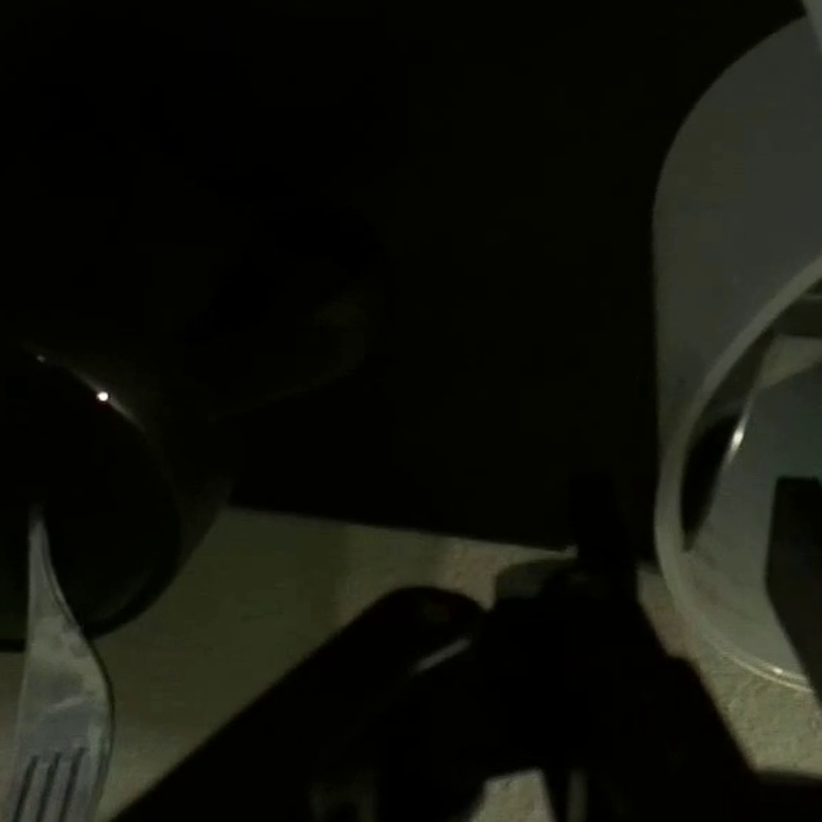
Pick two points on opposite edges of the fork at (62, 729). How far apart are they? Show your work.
True span ≈ 2.0 cm
Opposite edges: (15, 722), (112, 737)
Span in the image = √((112 − 15)² + (737 − 722)²) = 98 px
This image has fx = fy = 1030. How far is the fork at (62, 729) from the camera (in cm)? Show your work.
Depth = focal length × true span ÷ span in the image = 1030 × 2.0 ÷ 98 = 21.0 cm
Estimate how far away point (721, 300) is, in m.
0.17
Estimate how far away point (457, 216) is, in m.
0.28
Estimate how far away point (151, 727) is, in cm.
27.7
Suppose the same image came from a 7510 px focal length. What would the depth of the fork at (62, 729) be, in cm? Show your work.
Depth = focal length × true span ÷ span in the image = 7510 × 2.0 ÷ 98 = 153.3 cm
